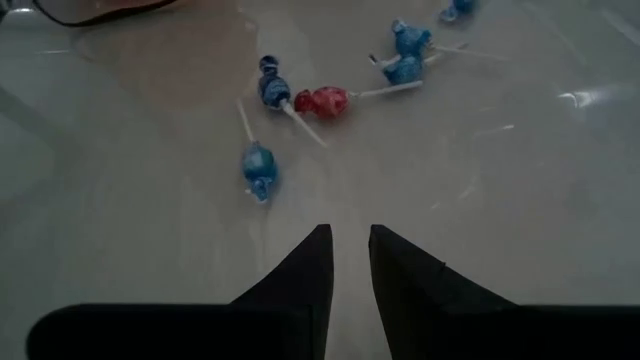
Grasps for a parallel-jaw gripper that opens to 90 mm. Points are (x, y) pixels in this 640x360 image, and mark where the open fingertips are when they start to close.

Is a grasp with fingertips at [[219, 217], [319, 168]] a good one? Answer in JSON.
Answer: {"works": false, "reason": "slips"}

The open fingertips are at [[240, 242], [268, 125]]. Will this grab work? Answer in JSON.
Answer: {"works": true}

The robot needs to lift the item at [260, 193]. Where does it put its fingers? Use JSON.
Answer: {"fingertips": [[227, 177], [296, 176]]}

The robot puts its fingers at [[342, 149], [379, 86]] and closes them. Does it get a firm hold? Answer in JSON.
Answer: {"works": false, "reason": "misses"}

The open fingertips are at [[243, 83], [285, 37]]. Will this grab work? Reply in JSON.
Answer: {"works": false, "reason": "slips"}

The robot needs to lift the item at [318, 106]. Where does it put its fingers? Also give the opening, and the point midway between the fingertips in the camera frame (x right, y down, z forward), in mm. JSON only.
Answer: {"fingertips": [[270, 127], [308, 85]], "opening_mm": 44, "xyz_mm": [-22, -50, 215]}

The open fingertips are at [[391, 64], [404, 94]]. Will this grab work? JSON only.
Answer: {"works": true}

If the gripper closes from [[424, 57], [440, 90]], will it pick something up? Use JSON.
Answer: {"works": false, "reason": "slips"}

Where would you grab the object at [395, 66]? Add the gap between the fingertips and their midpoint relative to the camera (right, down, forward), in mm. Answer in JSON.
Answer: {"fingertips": [[357, 70], [433, 88]], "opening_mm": 53, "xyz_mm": [48, -69, 218]}

